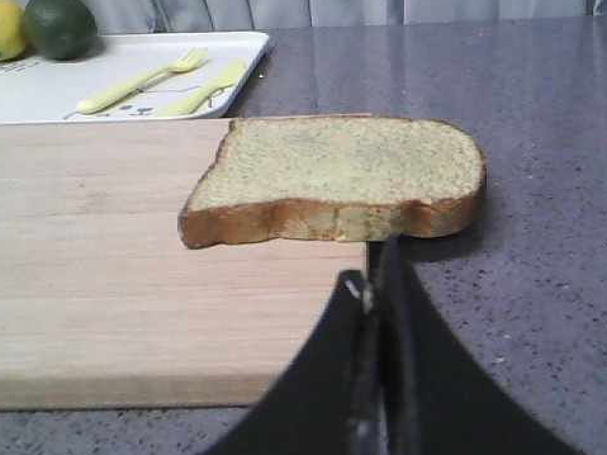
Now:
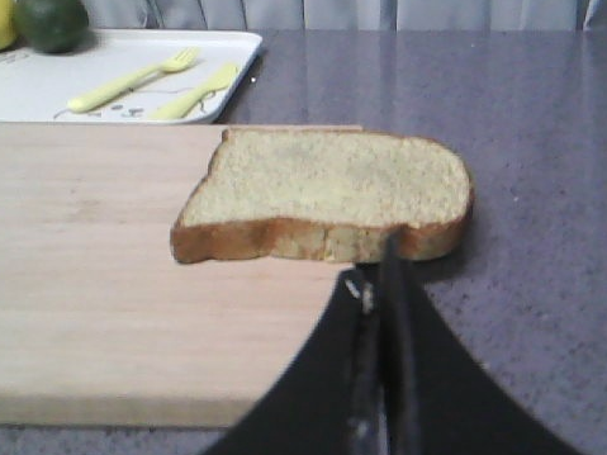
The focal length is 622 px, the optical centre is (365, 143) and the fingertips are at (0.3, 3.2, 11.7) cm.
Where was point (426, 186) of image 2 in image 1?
[437, 165]
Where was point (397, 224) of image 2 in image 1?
[408, 201]
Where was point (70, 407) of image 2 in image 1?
[79, 389]
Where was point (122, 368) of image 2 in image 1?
[131, 349]
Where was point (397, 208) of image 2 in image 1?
[408, 186]
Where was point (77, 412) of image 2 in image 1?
[87, 394]
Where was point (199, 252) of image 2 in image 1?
[208, 236]
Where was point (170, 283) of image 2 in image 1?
[179, 267]
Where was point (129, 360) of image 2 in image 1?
[139, 341]
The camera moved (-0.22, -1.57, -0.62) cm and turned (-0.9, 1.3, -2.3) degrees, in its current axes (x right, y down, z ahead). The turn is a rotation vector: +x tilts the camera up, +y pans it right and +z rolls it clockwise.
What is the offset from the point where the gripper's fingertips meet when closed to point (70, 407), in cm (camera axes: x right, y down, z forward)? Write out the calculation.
Match in image 1: (79, 389)
Lens distortion: small
Without the rotation = (79, 389) rotated by (0.9, -1.3, 2.3) degrees = (54, 368)
Shift in y = 368 - 407 = -39 px
Pixels from centre = 368 - 143 = 225 px
Depth = (focal length · move down - pixels from centre · move ahead) / shift = (622 · (-1.57) - 225 · (-0.62)) / (-39) = (-976.54 - (-139.5)) / (-39) = -837.04 / (-39) = 21.5 cm
Right of the camera ≈ -10.1 cm
Down from the camera ≈ 9.0 cm
From the fingertips = (right, down, depth) - fingertips = (-10.1, 9.0, 21.5) - (0.3, 3.2, 11.7) = (-10.4, 5.8, 9.8) cm
If I closed now, would that point be between the fingertips? no
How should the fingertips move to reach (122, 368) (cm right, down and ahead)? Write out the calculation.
Match in image 1: (131, 349)
Lens distortion: small
Without the rotation = (131, 349) rotated by (0.9, -1.3, 2.3) degrees = (108, 330)
Shift in y = 330 - 368 = -38 px
Pixels from centre = 330 - 143 = 187 px
Depth = (focal length · move down - pixels from centre · move ahead) / shift = (622 · (-1.57) - 187 · (-0.62)) / (-38) = (-976.54 - (-115.94)) / (-38) = -860.6 / (-38) = 22.6 cm
Right of the camera = (x - centre x) · depth / focal length = (122 - 365) · 22.6 / 622 = -8.8 cm
Down from the camera = (y - centre y) · depth / focal length = (368 - 143) · 22.6 / 622 = 8.2 cm
From the fingertips = (right, down, depth) - fingertips = (-8.8, 8.2, 22.6) - (0.3, 3.2, 11.7) = (-9.1, 5.0, 10.9) cm
If I closed now, would that point be between the fingertips? no
